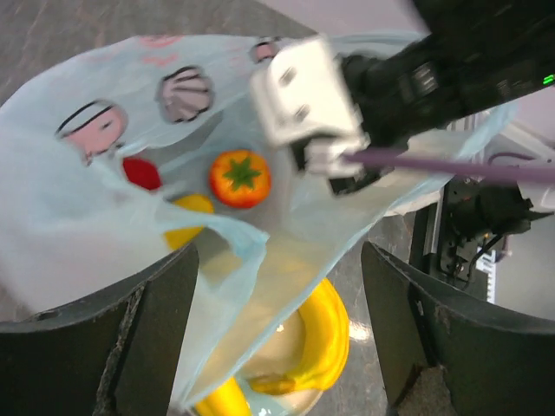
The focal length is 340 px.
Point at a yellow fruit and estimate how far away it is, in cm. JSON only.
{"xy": [318, 370], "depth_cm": 36.6}
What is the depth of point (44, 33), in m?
0.466
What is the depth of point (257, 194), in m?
0.424
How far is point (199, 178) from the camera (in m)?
0.465
